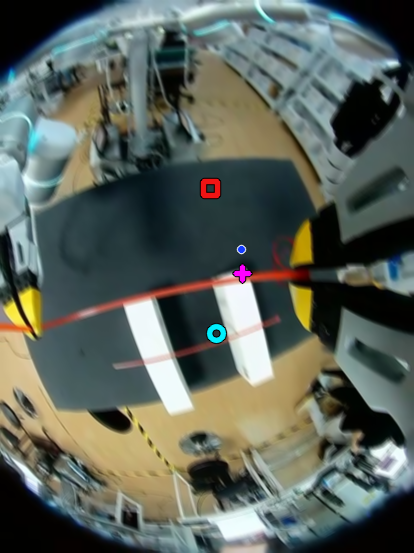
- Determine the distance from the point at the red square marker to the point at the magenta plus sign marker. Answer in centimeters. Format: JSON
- {"estimate_cm": 30.5}
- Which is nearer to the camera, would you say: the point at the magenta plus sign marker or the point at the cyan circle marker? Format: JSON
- {"estimate": "point at the magenta plus sign marker"}
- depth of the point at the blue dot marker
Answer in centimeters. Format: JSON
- {"estimate_cm": 52.8}
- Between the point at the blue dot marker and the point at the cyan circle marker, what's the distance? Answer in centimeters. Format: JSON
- {"estimate_cm": 24.9}
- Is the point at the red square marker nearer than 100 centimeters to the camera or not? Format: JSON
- {"estimate": true}
